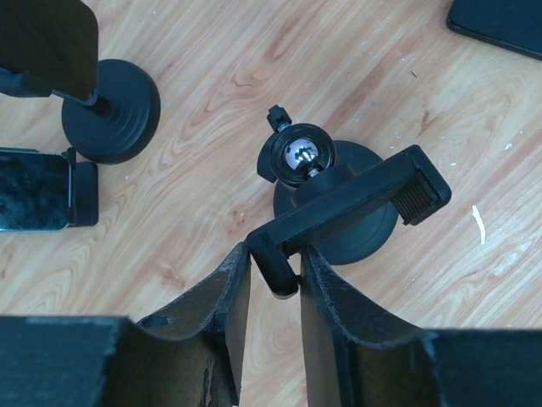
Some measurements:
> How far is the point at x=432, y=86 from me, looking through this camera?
32.7 cm.
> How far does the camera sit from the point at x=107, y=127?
38.4 cm.
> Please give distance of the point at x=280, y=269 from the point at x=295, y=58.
29.1 cm.
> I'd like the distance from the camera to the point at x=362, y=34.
34.6 cm.
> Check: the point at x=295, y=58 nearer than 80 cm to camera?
Yes.
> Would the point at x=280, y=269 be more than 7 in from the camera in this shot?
No.
